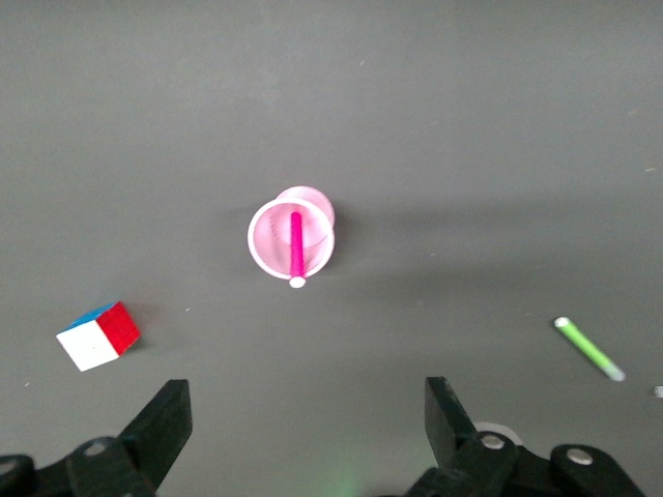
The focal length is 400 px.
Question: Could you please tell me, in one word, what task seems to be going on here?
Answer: Tidying

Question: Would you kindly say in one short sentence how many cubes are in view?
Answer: There is one cube in view.

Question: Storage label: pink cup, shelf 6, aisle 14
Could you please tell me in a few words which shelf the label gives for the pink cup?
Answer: Shelf 6

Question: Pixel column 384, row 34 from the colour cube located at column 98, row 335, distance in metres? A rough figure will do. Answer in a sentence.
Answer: The direct distance between pixel column 384, row 34 and the colour cube located at column 98, row 335 works out to 0.51 m.

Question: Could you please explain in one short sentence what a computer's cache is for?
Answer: A cache keeps often-used data close at hand so it can be fetched more quickly.

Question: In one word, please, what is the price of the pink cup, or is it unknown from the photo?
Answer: Unknown

